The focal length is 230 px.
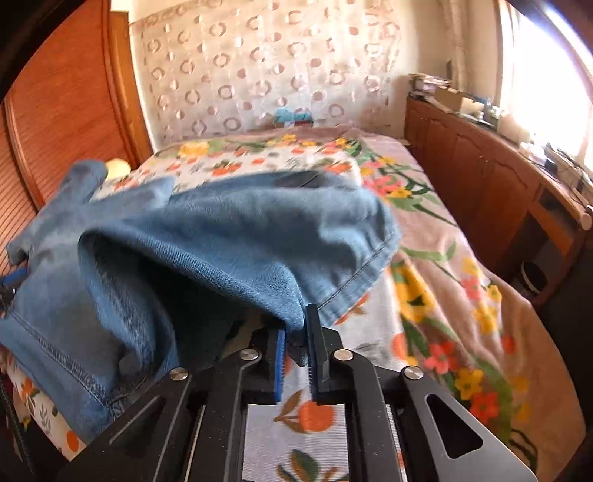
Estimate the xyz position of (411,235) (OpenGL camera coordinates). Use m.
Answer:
(0.318, 0.047, -0.572)

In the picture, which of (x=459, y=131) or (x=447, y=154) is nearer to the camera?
(x=459, y=131)

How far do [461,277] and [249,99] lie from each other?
1.922 meters

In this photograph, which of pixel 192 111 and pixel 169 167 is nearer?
pixel 169 167

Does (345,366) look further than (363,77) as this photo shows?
No

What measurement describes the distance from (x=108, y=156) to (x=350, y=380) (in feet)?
4.442

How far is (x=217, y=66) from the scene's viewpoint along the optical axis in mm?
1352

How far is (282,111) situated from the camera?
66.30 inches

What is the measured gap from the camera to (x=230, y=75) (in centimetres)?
142.3

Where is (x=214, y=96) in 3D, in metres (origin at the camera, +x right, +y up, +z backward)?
(-0.681, 1.326, -1.545)

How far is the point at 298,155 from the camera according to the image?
326 mm

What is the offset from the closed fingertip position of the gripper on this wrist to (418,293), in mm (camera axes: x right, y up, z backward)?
(253, -48, -294)

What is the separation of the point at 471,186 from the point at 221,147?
4.659 feet

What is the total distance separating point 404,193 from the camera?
737 mm

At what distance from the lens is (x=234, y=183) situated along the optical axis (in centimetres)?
23.9

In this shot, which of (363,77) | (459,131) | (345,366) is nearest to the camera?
(345,366)

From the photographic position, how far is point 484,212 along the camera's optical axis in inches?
36.01

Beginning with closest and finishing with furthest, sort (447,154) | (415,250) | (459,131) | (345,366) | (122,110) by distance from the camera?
1. (345,366)
2. (415,250)
3. (122,110)
4. (459,131)
5. (447,154)

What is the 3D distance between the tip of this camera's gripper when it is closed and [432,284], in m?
0.438

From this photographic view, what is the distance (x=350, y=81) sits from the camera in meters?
1.454

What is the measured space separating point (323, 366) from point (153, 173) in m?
0.427

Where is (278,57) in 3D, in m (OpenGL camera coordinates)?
(-0.131, 1.547, -1.340)

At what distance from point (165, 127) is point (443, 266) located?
2.342 m

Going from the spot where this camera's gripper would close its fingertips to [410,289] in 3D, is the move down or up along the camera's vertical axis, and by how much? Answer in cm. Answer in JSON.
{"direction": "down", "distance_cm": 4.0}

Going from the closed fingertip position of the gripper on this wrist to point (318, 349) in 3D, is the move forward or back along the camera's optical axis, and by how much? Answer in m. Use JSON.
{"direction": "back", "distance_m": 0.050}

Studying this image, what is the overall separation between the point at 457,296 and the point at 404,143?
5.775 feet

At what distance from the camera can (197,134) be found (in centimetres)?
178.4
